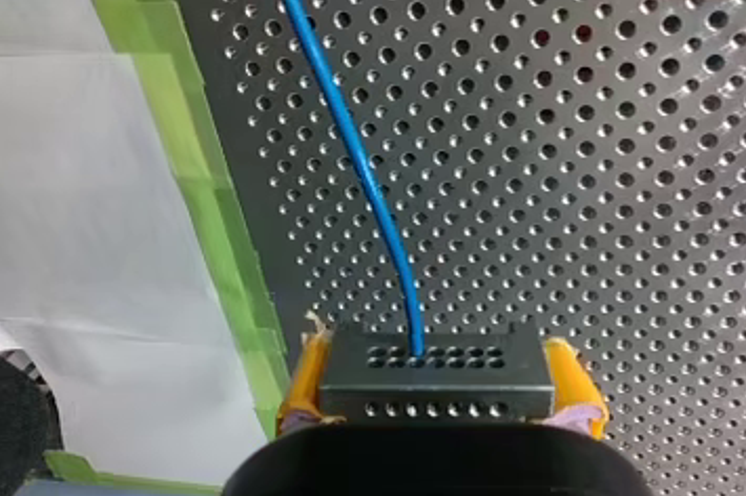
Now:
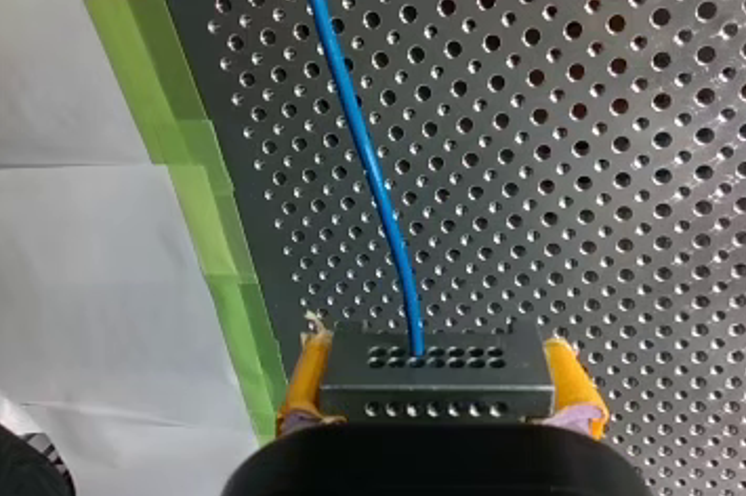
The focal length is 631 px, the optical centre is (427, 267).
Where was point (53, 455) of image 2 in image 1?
[34, 373]
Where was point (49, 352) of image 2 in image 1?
[21, 263]
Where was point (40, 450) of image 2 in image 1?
[21, 368]
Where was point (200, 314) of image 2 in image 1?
[174, 221]
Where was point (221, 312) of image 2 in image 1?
[196, 219]
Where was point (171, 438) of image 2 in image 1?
[151, 353]
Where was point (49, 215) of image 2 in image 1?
[9, 112]
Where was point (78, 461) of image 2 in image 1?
[59, 378]
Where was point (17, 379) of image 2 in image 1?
out of view
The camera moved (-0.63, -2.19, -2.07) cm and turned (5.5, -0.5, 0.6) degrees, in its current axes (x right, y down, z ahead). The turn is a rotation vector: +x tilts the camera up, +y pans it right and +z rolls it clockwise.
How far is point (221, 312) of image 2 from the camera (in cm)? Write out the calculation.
In image 1: (196, 219)
Lens distortion: small
With the camera's turn undone = (196, 219) rotated by (-5.5, 0.5, -0.6) degrees = (203, 282)
Shift in y = 282 − 312 = -30 px
Pixels from centre = 282 − 267 = 15 px
Depth = (focal length × move down − pixels from centre × move ahead) ÷ shift = (631 × (-2.19) − 15 × (-2.07)) ÷ (-30) = (-1381.89 − (-31.05)) ÷ (-30) = -1350.84 ÷ (-30) = 45.0 cm
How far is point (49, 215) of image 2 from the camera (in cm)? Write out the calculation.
In image 1: (9, 112)
Lens distortion: small
With the camera's turn undone = (9, 112) rotated by (-5.5, 0.5, -0.6) degrees = (23, 180)
Shift in y = 180 − 215 = -35 px
Pixels from centre = 180 − 267 = -87 px
Depth = (focal length × move down − pixels from centre × move ahead) ÷ shift = (631 × (-2.19) − (-87) × (-2.07)) ÷ (-35) = (-1381.89 − 180.09) ÷ (-35) = -1561.98 ÷ (-35) = 44.6 cm
